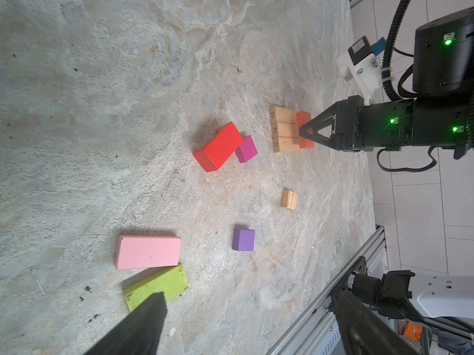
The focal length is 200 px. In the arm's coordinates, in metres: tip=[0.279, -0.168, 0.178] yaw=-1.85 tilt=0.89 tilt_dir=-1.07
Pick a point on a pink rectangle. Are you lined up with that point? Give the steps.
Pink rectangle: at (142, 251)
Going straight down, the gripper lands at: (151, 254)
Error right in the picture ≈ -0.008 m
Error up in the picture ≈ 0.004 m
Picture right, in the arm's axes = (cos(yaw), sin(yaw)) = (cos(-1.85), sin(-1.85)) = (-0.276, -0.961)
Picture up, in the arm's axes = (-sin(yaw), cos(yaw)) = (0.961, -0.276)
Move = error right * picture right + error up * picture up = -0.008 * (-0.276, -0.961) + 0.004 * (0.961, -0.276) = (0.006, 0.007) m
Goal = tip + move = (0.279, -0.168) + (0.006, 0.007) = (0.285, -0.161) m
Length of the move = sqrt(0.006^2 + 0.007^2) = 0.009 m
Lined up (within 0.02 m)? 0.009 < 0.02, so yes
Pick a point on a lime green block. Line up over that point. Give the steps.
Lime green block: at (168, 281)
Going straight down, the gripper lands at: (151, 254)
Error right in the picture ≈ 0.019 m
Error up in the picture ≈ -0.030 m
Picture right, in the arm's axes = (cos(yaw), sin(yaw)) = (cos(-1.85), sin(-1.85)) = (-0.276, -0.961)
Picture up, in the arm's axes = (-sin(yaw), cos(yaw)) = (0.961, -0.276)
Move = error right * picture right + error up * picture up = 0.019 * (-0.276, -0.961) + (-0.030) * (0.961, -0.276) = (-0.034, -0.010) m
Goal = tip + move = (0.279, -0.168) + (-0.034, -0.010) = (0.245, -0.178) m
Length of the move = sqrt((-0.034)^2 + (-0.010)^2) = 0.035 m
Lined up already (within 0.02 m)? 0.035 >= 0.02, so no
